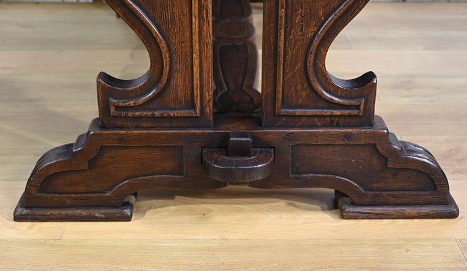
If the flat foot block at (x=396, y=210) and the wooden foot at (x=282, y=167) were placed side by side, the bigger would be the wooden foot.
The range from the camera to the flat foot block at (x=396, y=210) is 1.85m.
The 3D distance between the wooden foot at (x=282, y=167) and the flat foot block at (x=396, y=210) comes to 0.20m.
The distance from the camera to the wooden foot at (x=282, y=167) is 1.82m.
